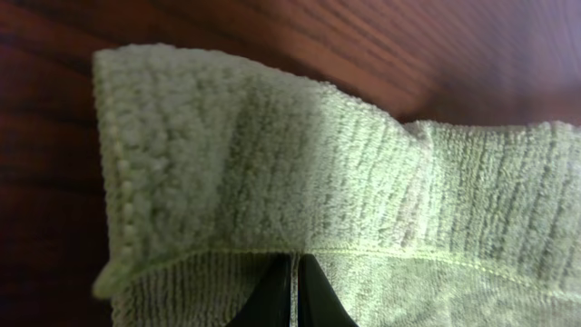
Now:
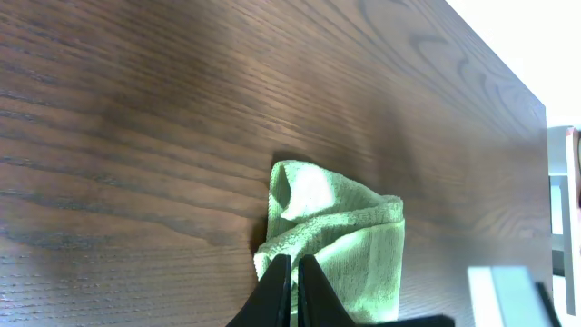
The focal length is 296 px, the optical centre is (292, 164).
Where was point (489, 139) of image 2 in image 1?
[548, 68]
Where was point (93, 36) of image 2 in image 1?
out of view
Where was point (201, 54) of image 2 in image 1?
out of view
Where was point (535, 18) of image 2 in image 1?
out of view
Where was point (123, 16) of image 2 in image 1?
out of view
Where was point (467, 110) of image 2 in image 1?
[533, 14]
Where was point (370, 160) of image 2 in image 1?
[389, 59]
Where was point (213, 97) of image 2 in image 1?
out of view
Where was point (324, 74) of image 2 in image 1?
out of view
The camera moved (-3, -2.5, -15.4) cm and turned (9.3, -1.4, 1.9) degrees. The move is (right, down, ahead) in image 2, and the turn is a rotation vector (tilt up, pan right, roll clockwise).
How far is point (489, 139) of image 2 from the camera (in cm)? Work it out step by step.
Match in image 1: (548, 68)
Lens distortion: small
Corrected for the turn = (548, 68) rotated by (-9.3, 1.4, -1.9) degrees = (548, 109)
Shift in x = 548 - 489 = 59 px
Pixels from centre = 548 - 292 = 256 px
Depth = (focal length * move right - pixels from centre * move ahead) / shift = (296 * (-3) - 256 * (-15.4)) / 59 = (-888 - (-3942.4)) / 59 = 3054.4 / 59 = 51.8 cm
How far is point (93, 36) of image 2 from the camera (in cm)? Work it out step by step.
Match in image 1: out of view, so can't triangulate
Depth by eye: about 15.6 cm
